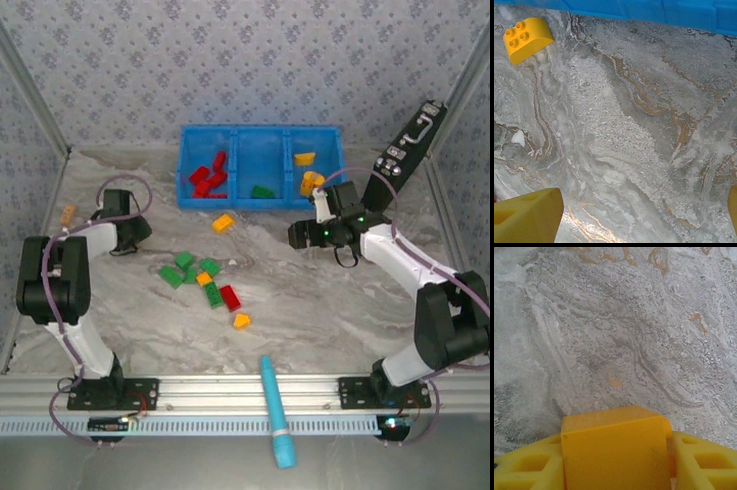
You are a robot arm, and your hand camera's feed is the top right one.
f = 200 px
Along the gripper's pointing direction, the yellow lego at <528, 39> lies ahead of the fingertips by 18cm.
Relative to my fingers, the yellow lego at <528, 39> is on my left.
